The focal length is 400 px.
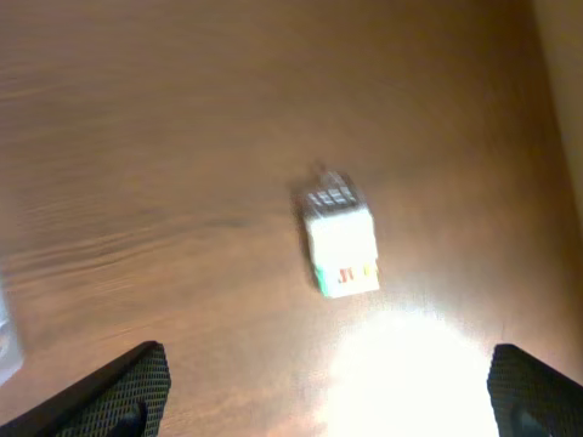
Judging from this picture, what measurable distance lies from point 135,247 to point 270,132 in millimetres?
184

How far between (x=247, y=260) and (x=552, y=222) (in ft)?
1.303

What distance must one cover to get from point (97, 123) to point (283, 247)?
22.6cm

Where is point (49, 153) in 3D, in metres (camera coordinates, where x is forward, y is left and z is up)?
(0.403, 0.235, 0.063)

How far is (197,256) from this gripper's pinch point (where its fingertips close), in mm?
345

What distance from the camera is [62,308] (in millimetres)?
403

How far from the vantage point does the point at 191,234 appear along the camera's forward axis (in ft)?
1.385

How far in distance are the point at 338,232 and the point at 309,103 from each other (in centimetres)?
14.9

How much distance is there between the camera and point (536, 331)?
0.487 metres

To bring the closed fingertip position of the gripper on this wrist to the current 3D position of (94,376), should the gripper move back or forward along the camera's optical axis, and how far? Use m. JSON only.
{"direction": "back", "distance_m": 0.018}

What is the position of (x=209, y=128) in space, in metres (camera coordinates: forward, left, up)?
(0.426, 0.086, 0.096)

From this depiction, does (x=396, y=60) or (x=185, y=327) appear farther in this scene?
(x=396, y=60)

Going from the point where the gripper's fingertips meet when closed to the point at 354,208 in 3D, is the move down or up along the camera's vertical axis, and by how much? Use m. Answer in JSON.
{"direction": "up", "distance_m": 0.046}

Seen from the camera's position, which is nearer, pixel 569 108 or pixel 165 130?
pixel 165 130

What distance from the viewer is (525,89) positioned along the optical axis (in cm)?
48.6

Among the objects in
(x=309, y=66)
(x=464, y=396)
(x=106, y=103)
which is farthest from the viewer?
(x=464, y=396)

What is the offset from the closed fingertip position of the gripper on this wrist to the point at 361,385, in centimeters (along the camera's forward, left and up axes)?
(35.7, -7.4, -15.9)

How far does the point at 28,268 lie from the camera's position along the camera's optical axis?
0.399 metres

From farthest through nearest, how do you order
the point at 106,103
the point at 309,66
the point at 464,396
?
the point at 464,396, the point at 309,66, the point at 106,103

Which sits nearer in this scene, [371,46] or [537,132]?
[371,46]

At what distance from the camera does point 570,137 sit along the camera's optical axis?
48.7 centimetres

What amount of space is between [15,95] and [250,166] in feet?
0.763

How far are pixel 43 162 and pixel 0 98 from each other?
0.228ft

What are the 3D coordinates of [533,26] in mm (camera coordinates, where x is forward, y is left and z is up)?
(489, -319, 254)

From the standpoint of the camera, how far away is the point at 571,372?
496 millimetres

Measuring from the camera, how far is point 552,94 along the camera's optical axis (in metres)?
0.491

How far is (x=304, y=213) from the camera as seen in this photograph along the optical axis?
1.445 ft
